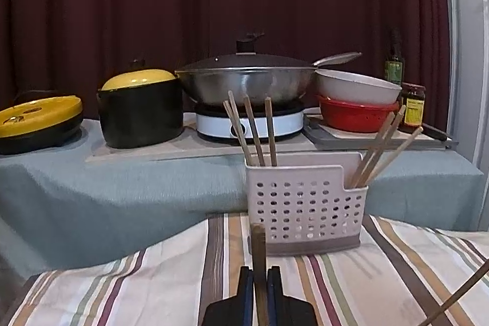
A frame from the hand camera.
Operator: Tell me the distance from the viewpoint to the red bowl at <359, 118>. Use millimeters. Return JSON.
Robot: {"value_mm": 665}
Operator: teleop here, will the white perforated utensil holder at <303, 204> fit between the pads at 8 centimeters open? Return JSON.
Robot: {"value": false}
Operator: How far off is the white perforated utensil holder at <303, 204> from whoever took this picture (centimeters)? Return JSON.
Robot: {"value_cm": 44.2}
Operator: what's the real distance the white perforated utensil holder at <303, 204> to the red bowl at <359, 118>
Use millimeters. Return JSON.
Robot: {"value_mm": 340}
